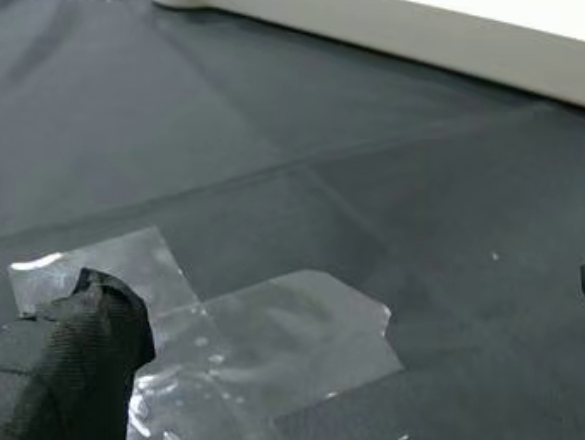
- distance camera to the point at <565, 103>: 38.4 cm
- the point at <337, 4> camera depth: 44.6 cm
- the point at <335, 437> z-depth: 19.2 cm
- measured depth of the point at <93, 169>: 31.9 cm
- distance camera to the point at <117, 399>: 9.0 cm
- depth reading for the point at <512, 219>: 28.6 cm
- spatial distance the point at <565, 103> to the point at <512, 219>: 13.3 cm
